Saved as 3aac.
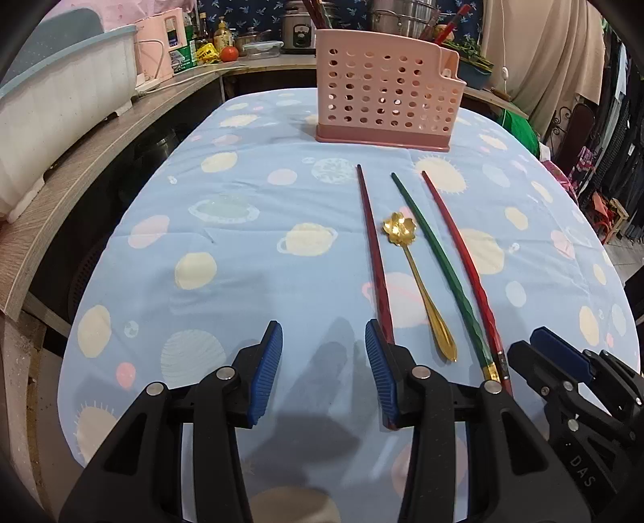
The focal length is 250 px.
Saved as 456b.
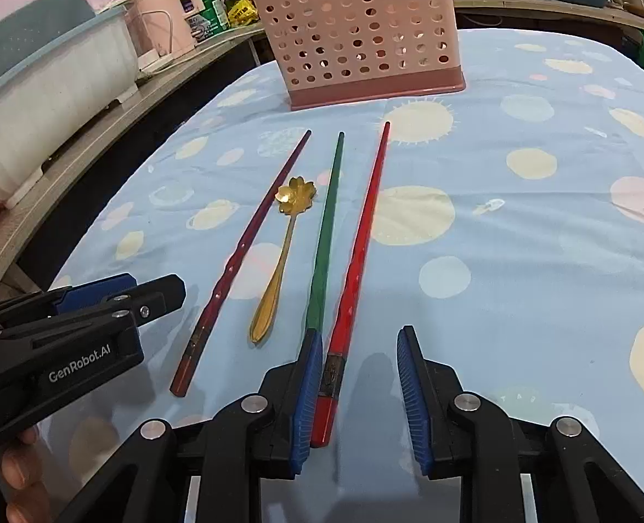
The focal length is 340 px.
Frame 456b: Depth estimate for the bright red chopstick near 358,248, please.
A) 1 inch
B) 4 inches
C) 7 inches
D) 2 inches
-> C
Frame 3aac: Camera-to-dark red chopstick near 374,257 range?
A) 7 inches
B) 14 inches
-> A
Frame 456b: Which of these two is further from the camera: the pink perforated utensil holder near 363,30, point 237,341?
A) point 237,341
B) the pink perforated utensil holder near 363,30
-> B
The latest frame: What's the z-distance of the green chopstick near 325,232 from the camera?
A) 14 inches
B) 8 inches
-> B
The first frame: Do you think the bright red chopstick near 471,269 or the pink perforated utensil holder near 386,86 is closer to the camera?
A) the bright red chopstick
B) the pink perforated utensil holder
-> A
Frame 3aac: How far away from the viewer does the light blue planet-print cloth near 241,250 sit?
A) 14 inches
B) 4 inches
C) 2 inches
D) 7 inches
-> D
